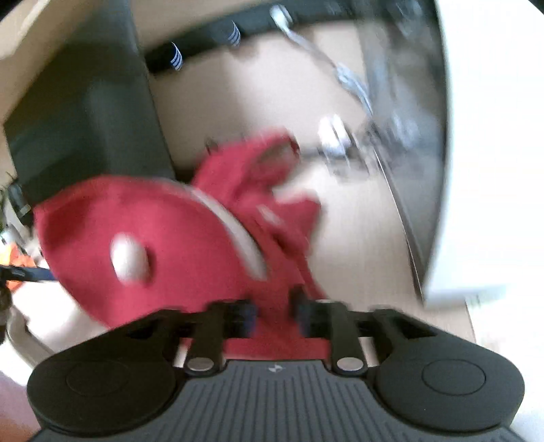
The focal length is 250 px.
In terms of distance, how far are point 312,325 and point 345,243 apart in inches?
9.18

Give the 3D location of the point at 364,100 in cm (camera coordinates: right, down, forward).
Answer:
(17.8, -27.3, 44.8)

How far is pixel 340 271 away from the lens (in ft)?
0.917

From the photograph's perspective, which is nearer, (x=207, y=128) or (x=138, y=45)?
(x=138, y=45)

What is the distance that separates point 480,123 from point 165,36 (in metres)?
0.612

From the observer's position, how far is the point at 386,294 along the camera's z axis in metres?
0.238

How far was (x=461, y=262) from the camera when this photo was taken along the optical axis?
17.3 centimetres

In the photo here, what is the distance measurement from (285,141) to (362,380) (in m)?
0.446

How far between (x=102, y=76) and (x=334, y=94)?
0.474 meters

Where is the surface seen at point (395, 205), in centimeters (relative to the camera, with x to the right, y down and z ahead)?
(17.5, -4.3, 35.0)

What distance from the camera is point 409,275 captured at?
0.815 ft

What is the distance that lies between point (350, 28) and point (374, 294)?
19.34 inches

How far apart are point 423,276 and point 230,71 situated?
533 millimetres

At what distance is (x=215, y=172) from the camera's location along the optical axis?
1.367 feet

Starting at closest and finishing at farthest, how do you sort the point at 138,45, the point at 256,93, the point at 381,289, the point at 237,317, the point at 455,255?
the point at 237,317, the point at 455,255, the point at 381,289, the point at 138,45, the point at 256,93

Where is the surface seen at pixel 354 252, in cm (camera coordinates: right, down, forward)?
(9.2, 2.3, 29.7)

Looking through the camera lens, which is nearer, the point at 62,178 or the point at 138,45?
the point at 138,45

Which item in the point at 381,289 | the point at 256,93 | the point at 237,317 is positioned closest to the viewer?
the point at 237,317

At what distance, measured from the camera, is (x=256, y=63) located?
0.453 m

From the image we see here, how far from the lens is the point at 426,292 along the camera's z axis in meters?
0.207

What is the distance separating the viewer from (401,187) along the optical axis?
12.12 inches

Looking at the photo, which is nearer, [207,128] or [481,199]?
[481,199]

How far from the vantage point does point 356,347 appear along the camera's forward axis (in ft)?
0.209
